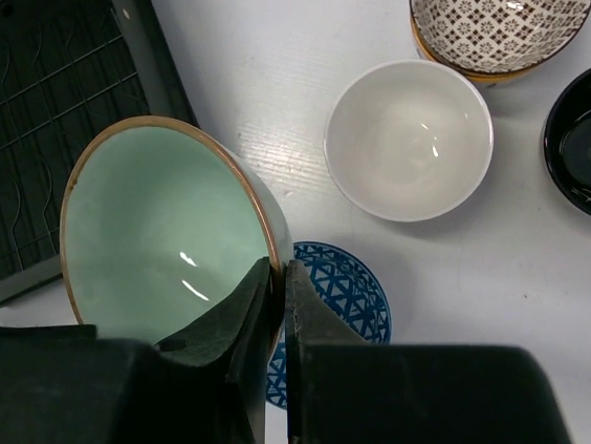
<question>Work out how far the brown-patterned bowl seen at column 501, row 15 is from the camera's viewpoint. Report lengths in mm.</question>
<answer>318 millimetres</answer>
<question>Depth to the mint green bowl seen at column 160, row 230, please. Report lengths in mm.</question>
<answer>199 millimetres</answer>
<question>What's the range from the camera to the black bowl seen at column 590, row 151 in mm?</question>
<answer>310 millimetres</answer>
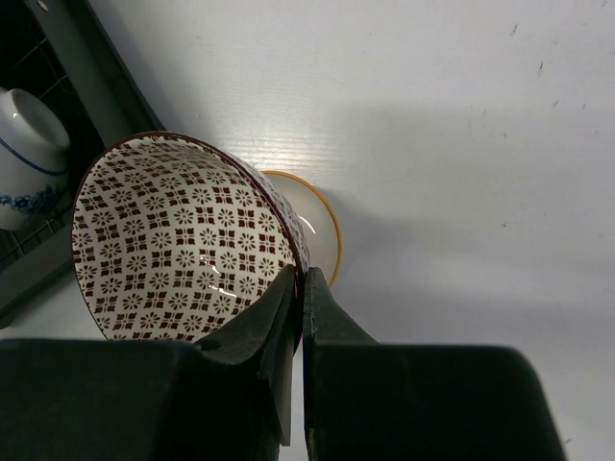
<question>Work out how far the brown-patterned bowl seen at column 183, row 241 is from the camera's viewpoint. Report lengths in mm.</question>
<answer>203 millimetres</answer>
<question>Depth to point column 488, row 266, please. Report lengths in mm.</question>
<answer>301 millimetres</answer>
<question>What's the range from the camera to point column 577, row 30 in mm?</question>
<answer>282 millimetres</answer>
